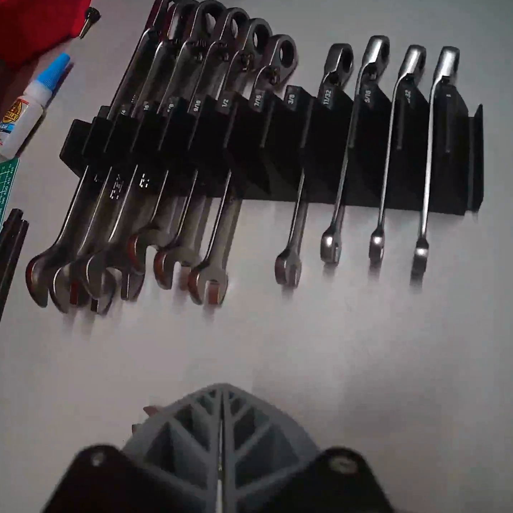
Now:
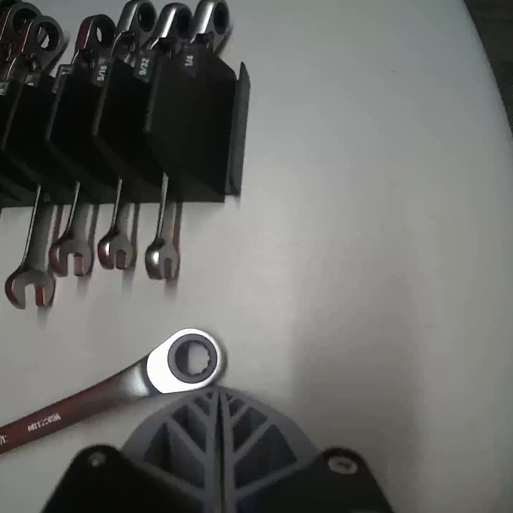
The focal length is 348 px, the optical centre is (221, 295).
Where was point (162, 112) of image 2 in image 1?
[451, 138]
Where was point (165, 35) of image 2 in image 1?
[410, 71]
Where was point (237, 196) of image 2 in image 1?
[475, 212]
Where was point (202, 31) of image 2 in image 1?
[445, 73]
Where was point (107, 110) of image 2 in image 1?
[405, 130]
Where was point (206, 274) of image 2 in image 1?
[449, 273]
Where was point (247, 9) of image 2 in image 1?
[466, 57]
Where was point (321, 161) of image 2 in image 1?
out of view
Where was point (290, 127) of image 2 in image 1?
out of view
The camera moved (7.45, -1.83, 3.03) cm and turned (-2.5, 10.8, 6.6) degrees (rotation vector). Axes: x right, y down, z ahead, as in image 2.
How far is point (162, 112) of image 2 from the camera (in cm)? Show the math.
Match in image 1: (451, 138)
Lens distortion: too large to triangulate
Depth by eye ≈ 10.3 cm
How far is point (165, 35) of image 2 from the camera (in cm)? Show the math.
Match in image 1: (410, 71)
Lens distortion: too large to triangulate
Depth by eye ≈ 13.5 cm
